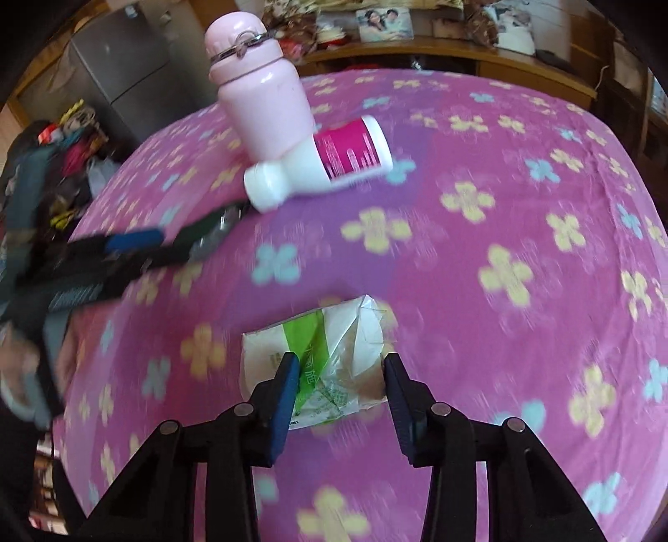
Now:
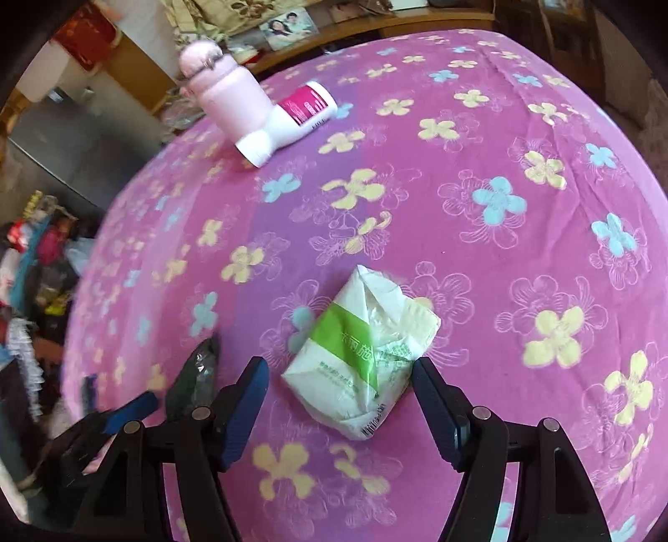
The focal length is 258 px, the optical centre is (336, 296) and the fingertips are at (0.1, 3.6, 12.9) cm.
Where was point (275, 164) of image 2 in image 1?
[285, 218]
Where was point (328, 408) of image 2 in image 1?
out of view
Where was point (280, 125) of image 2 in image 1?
[305, 169]
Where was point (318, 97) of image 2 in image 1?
[369, 147]
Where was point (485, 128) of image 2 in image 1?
[565, 302]
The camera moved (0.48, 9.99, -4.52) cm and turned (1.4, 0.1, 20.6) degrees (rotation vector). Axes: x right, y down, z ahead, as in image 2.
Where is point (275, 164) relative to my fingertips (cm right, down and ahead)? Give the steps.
In image 1: (285, 218)
Lens distortion: too large to triangulate
Depth ~ 24.0 cm
Right of the camera ~ -6.4 cm
Down from the camera ~ -13.9 cm
Offset = (right, down, depth) - fingertips = (-6.4, -13.9, 24.0) - (0.1, 3.6, 12.9) = (-6.5, -17.5, 11.1) cm
If I closed now, would that point be between the fingertips? no
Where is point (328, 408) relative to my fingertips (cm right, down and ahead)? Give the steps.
In image 1: out of view, so can't triangulate
Depth ~ 11.6 cm
Right of the camera ~ -0.4 cm
Down from the camera ~ 5.4 cm
Offset = (right, down, depth) - fingertips = (-0.4, 5.4, 11.6) - (0.1, 3.6, 12.9) = (-0.5, 1.8, -1.3) cm
If I closed now, would that point be between the fingertips? maybe
